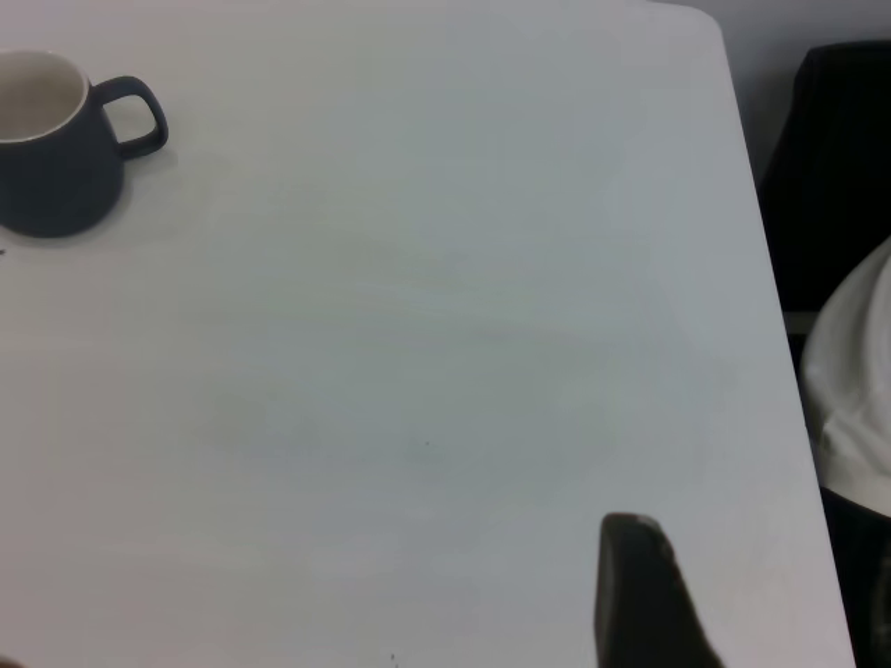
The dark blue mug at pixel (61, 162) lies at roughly 19.9 inches from the camera.
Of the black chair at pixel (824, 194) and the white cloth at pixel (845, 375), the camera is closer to the white cloth.
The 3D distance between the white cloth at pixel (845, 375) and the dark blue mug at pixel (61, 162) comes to 24.7 inches.
